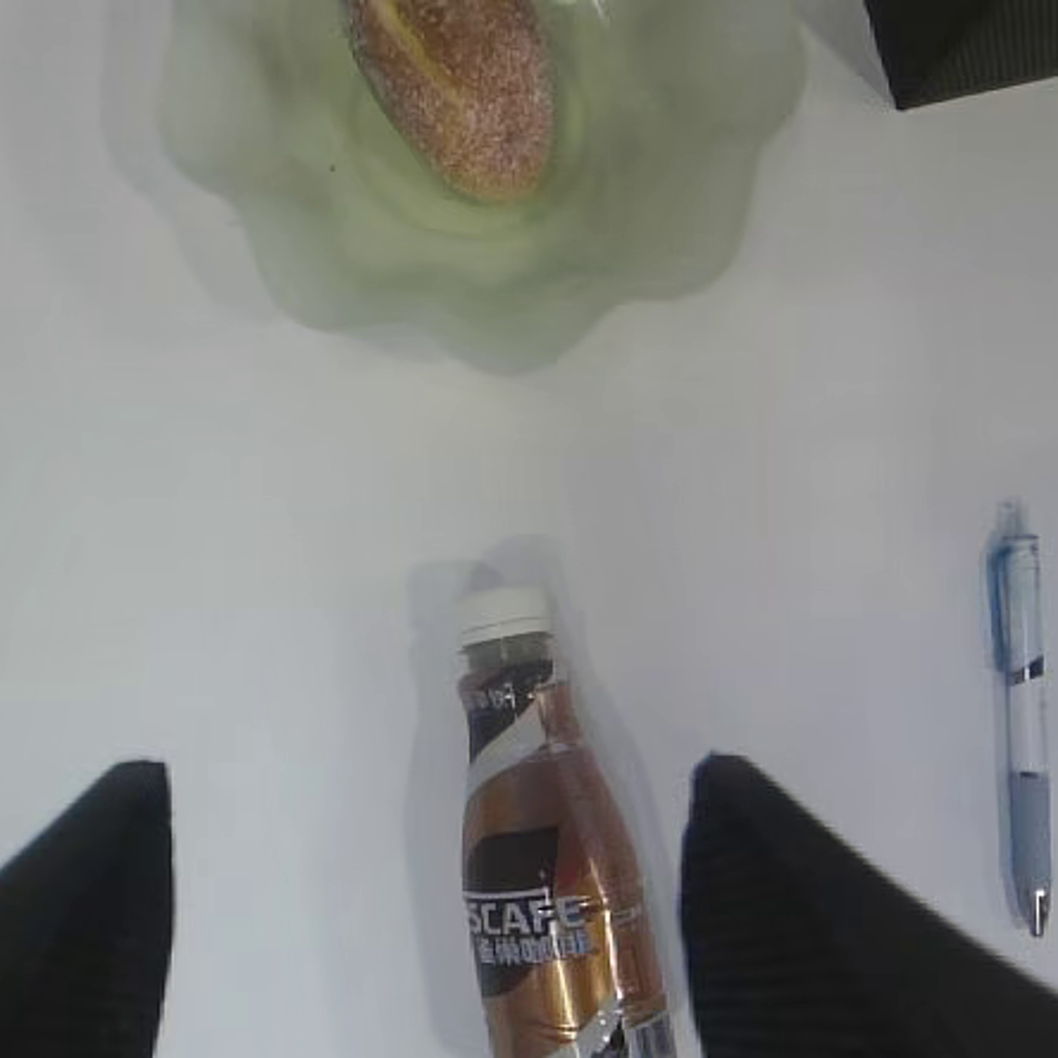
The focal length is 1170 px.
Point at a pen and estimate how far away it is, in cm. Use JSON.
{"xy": [1021, 656], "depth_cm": 41.6}
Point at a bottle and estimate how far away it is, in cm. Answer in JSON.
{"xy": [561, 928], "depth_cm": 35.7}
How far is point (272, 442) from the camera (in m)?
0.436
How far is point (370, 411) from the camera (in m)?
0.438
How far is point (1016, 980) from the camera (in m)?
0.081
